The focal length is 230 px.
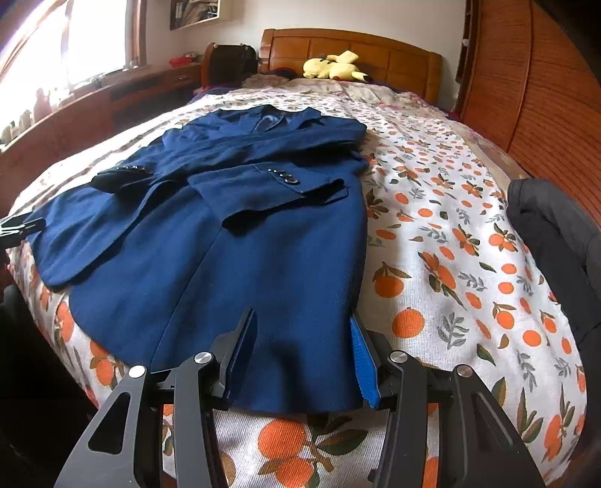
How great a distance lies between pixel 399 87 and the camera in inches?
51.34

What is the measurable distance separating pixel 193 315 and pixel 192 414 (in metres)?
0.095

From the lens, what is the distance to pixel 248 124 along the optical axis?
490 millimetres

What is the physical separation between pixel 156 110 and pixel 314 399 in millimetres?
1817

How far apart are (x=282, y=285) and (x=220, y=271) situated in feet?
0.156

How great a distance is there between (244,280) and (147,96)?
1703 millimetres

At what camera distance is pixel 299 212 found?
0.676 feet

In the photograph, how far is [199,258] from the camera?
16.8 centimetres

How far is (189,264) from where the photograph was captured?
16.2cm

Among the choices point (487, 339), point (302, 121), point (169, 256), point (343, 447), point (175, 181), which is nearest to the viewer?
point (343, 447)

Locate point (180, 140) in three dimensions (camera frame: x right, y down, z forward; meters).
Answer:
(-0.241, -0.232, 0.380)

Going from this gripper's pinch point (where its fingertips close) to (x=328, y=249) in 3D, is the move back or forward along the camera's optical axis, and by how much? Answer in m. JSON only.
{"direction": "forward", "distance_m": 0.037}

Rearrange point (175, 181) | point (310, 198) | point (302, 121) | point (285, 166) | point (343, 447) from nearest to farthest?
point (343, 447) < point (310, 198) < point (175, 181) < point (285, 166) < point (302, 121)

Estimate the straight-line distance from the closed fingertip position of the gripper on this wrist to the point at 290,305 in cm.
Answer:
1.3

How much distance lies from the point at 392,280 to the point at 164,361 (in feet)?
0.521

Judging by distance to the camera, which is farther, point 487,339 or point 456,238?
point 456,238

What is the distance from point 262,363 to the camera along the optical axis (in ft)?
0.369

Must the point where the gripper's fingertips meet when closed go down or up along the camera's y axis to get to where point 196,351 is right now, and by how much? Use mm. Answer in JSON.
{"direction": "down", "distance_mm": 19}

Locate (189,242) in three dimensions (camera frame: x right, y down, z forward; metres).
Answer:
(-0.094, -0.011, 0.180)

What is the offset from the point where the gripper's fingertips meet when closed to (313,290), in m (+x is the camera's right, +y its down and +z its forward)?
(0.007, -0.015, 0.013)

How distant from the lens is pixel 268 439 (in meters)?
0.091

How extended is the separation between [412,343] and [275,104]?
2.841 ft

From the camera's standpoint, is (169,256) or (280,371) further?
(169,256)

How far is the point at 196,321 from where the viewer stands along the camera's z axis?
13.1cm

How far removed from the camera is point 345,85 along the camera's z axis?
1.183 metres

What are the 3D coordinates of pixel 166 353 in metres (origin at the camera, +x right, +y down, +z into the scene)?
(-0.080, 0.059, 0.112)

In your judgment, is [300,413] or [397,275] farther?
[397,275]
